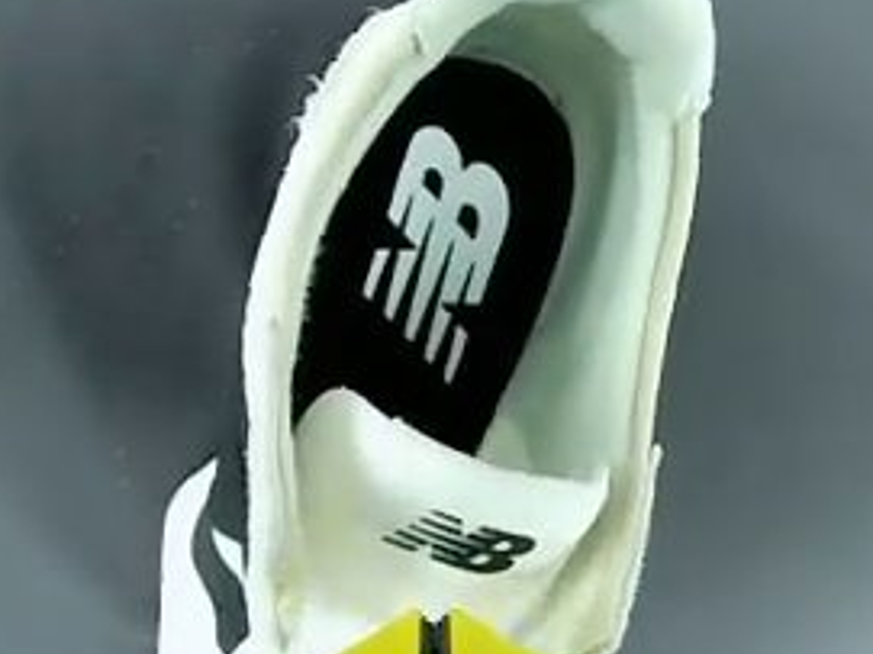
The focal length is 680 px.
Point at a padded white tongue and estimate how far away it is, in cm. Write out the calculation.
Position in the image: (413, 523)
Opposite edges: (304, 526), (587, 526)
Apparent span = 587 − 304 = 283 px
Physical span ≈ 5.2 cm
Distance from the camera = focal length × physical span / apparent span = 680 × 5.2 / 283 = 12.5 cm
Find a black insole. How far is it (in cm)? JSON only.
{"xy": [449, 223], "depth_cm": 16.1}
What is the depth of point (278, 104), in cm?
19.2
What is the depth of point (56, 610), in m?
0.210
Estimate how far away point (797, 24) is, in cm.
20.5
